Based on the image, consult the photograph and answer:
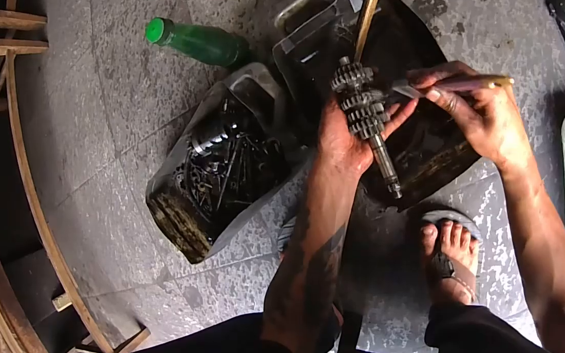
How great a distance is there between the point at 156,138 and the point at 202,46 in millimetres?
269

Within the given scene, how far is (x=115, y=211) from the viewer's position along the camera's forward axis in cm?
69.9

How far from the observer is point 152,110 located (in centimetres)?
60.1

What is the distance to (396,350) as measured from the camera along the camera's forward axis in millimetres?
537

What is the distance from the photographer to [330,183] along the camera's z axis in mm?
347

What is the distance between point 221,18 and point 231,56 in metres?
0.13

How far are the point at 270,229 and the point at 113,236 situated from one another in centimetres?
45.1

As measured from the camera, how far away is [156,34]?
31.0cm

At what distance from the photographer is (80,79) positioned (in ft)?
2.20

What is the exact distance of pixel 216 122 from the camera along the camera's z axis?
487 millimetres

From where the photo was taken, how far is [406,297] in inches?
19.95

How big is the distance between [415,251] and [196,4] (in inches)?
23.55

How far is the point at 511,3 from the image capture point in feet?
1.13

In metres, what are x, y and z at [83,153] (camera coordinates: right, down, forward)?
(-0.528, -0.046, 0.706)

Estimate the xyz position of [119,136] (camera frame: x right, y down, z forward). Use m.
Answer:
(-0.374, -0.079, 0.645)

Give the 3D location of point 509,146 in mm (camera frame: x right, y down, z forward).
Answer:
(208, -26, 237)
